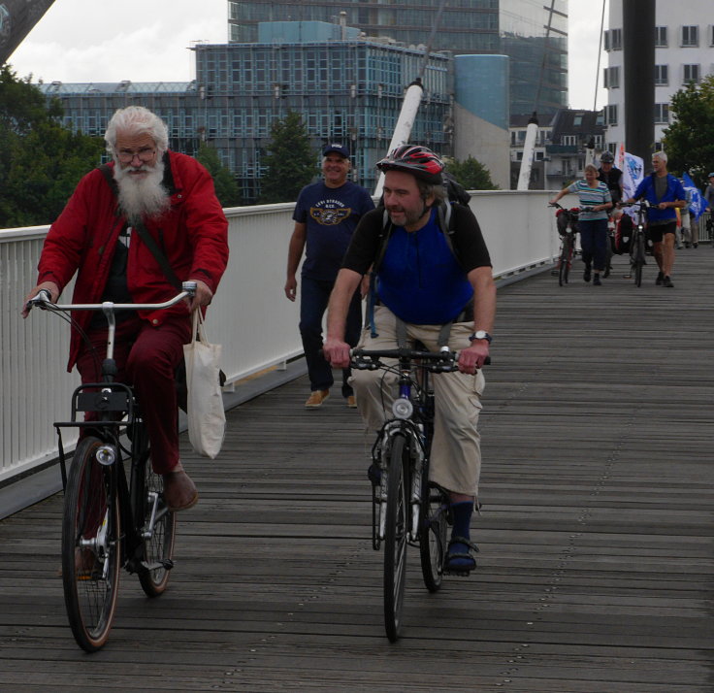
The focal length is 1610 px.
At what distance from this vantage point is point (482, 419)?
33.7ft

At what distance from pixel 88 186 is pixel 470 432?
155 cm

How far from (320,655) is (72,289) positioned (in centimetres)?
397

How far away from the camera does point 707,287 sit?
22.1m

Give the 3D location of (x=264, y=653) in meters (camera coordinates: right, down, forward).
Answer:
(-0.29, 0.95, 4.98)

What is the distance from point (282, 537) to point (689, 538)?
1.68 m

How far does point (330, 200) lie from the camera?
10.3 meters

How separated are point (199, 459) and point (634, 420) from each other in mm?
2960

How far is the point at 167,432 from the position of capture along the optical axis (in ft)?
17.6

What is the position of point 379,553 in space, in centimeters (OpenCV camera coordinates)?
(9, 82, 639)

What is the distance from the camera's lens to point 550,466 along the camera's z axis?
847cm

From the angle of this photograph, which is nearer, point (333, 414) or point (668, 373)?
point (333, 414)

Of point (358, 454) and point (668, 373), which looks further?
point (668, 373)

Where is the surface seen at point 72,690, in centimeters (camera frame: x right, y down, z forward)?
(-81, 98, 462)

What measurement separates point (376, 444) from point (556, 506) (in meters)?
2.24

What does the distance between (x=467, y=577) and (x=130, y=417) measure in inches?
58.4

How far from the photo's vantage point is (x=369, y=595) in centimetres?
572

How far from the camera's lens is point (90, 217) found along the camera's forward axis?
5500 millimetres

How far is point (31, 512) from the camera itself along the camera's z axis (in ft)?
23.7

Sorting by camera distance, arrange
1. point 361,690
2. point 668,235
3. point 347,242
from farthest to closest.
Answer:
point 668,235
point 347,242
point 361,690

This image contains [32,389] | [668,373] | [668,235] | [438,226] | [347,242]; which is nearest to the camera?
[438,226]

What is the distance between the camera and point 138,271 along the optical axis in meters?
5.45
